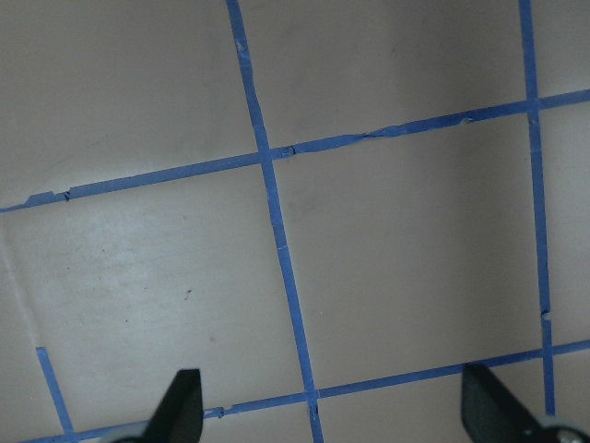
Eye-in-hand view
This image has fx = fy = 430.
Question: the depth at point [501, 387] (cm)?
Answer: The depth of point [501, 387] is 12.7 centimeters.

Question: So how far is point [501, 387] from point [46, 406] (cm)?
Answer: distance from point [501, 387] to point [46, 406] is roughly 45.1 centimeters

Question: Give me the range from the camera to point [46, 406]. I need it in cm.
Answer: In camera coordinates, point [46, 406] has a depth of 42.5 centimeters.

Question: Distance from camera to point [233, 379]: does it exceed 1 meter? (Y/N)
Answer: N.

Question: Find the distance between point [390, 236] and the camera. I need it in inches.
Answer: From the lens, point [390, 236] is about 15.6 inches away.

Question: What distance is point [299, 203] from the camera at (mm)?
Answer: Point [299, 203] sits 388 millimeters from the camera.

